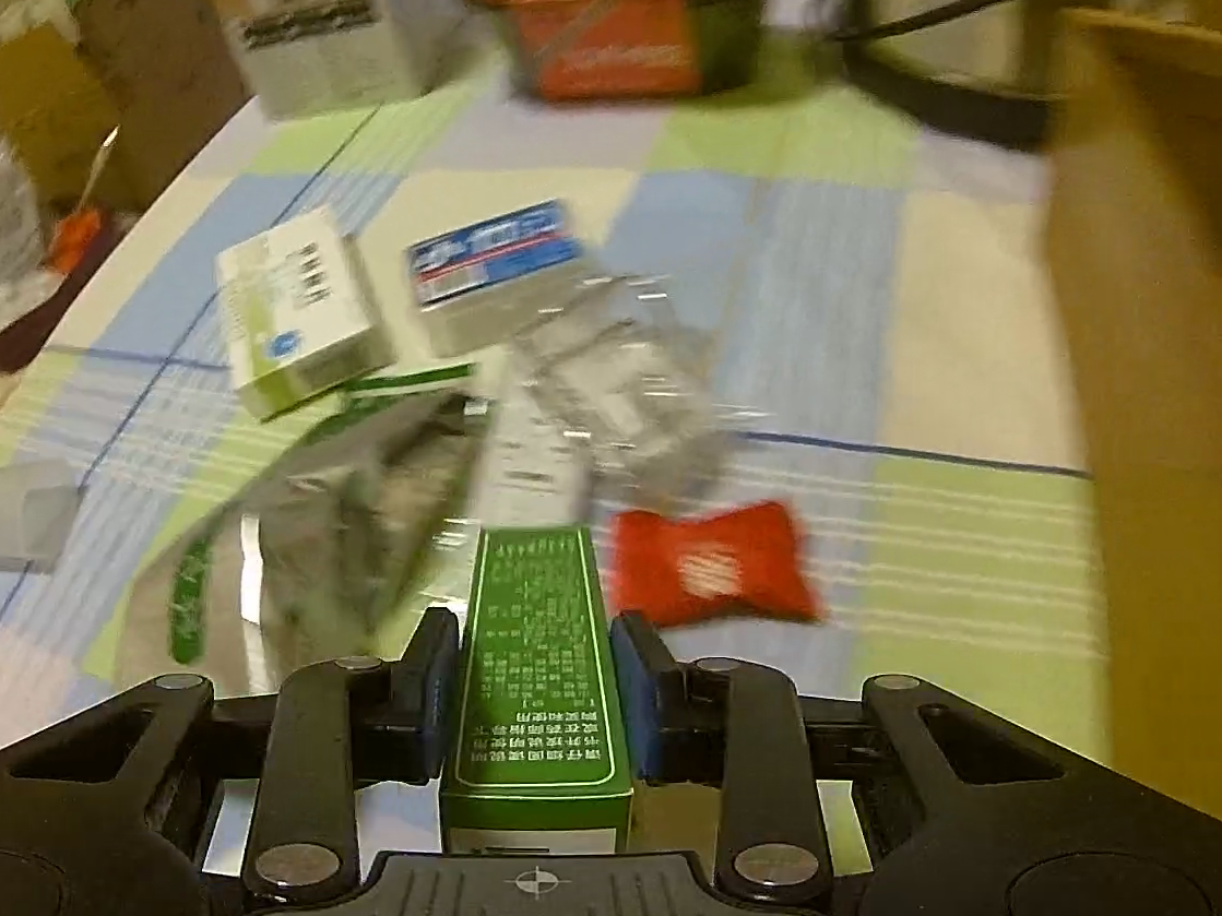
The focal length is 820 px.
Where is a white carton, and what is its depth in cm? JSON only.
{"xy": [304, 331], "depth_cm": 36.9}
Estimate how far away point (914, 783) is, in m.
0.066
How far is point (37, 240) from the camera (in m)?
1.015
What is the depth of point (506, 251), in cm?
36.5
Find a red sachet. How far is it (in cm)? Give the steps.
Position in the image: (679, 572)
Opposite edges: (711, 517), (716, 616)
Size in the image = √((716 - 711)² + (616 - 517)²) = 99 px
Physical size ≈ 3.3 cm
Distance from the camera = focal length · physical size / size in the image = 820 · 3.3 / 99 = 27.3 cm
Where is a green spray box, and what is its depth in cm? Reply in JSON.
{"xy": [534, 778], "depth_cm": 9.9}
